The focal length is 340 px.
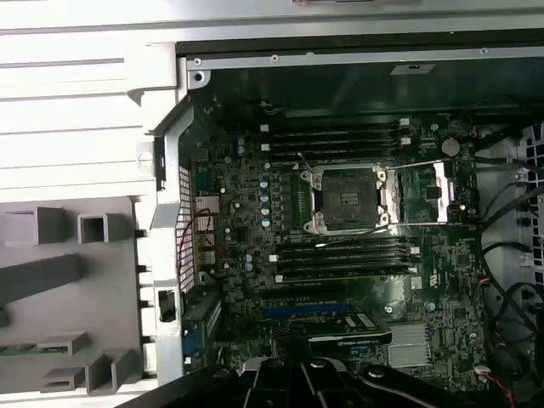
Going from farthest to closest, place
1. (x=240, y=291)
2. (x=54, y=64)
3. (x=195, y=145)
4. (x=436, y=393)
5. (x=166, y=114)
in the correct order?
(x=54, y=64) → (x=240, y=291) → (x=195, y=145) → (x=166, y=114) → (x=436, y=393)

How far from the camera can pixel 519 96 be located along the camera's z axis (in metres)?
0.332

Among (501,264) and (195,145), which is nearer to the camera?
(195,145)

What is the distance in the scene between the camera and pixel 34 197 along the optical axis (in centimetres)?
37.8

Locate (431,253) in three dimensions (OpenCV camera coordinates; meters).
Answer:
(0.175, 0.050, 0.365)

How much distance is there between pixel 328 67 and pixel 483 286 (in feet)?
0.977

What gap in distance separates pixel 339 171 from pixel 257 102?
11.7 centimetres

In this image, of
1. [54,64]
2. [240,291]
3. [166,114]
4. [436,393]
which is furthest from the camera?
[54,64]

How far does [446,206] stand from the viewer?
31.3 cm

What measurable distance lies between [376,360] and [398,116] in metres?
0.266

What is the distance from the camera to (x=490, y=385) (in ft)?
1.182

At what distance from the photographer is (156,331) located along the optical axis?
0.209 meters

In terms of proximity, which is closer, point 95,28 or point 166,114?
point 166,114

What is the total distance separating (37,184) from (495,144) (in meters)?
0.527

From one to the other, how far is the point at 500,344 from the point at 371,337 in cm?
17.6

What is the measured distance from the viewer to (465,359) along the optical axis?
36.3 cm

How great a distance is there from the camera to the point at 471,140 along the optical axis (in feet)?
1.208

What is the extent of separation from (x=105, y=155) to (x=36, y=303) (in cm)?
18.1

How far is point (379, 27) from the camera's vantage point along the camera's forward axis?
39.6cm

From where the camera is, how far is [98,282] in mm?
372

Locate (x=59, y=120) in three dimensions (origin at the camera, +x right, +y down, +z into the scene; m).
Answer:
(-0.242, -0.100, 0.382)

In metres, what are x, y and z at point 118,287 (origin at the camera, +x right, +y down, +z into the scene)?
(-0.169, 0.089, 0.373)
